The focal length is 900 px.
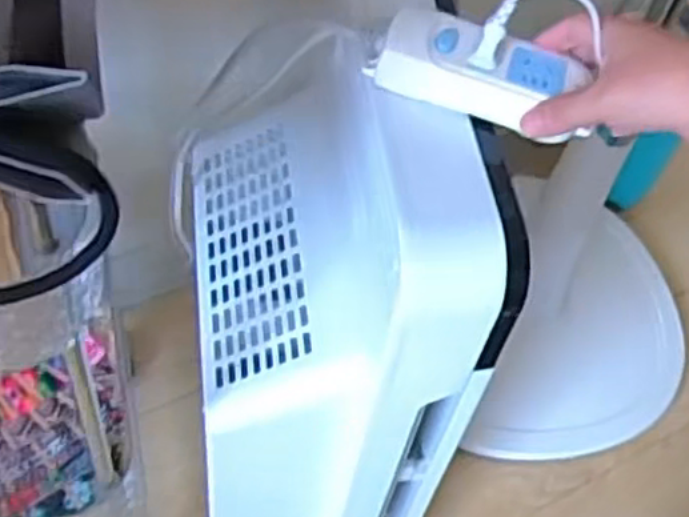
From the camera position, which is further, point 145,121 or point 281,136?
point 145,121

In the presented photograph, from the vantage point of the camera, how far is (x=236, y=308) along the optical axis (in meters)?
0.667

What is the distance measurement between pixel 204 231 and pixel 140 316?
379 mm

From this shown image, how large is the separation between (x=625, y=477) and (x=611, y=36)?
682 mm

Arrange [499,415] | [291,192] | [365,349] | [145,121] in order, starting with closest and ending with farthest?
1. [365,349]
2. [291,192]
3. [145,121]
4. [499,415]

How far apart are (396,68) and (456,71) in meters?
0.036

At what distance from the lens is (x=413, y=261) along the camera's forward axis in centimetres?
50.0

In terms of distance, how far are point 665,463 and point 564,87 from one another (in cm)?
66.8

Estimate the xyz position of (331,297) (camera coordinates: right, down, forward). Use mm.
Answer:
(-9, 28, 634)

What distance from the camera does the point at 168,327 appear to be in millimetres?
1081

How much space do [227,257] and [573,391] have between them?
0.528 meters

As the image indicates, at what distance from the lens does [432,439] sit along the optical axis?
72.2cm

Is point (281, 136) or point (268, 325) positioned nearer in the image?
point (268, 325)

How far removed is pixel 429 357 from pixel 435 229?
8.9cm

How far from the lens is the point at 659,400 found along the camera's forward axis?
3.571 ft

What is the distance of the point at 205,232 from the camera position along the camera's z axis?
726 mm

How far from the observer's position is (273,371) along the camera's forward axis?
0.626 metres

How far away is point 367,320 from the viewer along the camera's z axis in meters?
0.614

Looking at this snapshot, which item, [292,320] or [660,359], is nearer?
[292,320]

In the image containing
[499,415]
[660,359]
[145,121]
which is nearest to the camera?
[145,121]

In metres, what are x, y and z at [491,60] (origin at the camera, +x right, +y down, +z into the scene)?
(0.086, -0.115, 0.522)

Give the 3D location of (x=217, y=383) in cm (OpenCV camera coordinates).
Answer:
(-9.0, 8.8, 64.3)

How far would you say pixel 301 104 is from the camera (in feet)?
2.403
